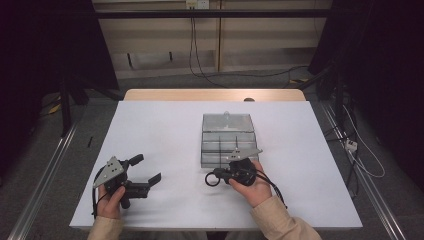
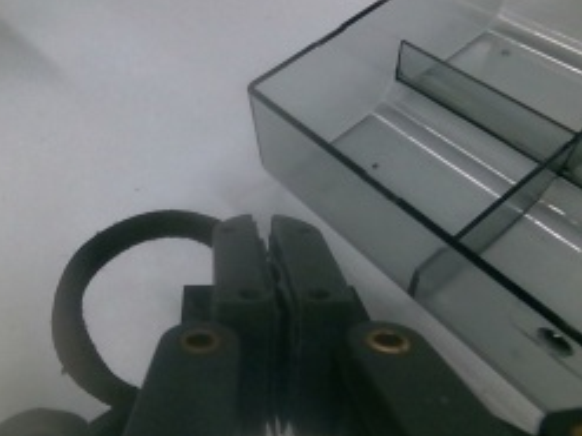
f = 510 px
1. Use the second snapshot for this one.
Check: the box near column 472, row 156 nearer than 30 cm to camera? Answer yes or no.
yes
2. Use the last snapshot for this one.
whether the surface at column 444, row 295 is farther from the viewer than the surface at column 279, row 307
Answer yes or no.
yes
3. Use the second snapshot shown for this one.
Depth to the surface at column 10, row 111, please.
around 20.3 cm
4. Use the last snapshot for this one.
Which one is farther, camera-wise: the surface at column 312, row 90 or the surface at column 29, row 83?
the surface at column 29, row 83
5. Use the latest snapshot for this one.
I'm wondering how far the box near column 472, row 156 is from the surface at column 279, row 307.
around 11.4 cm
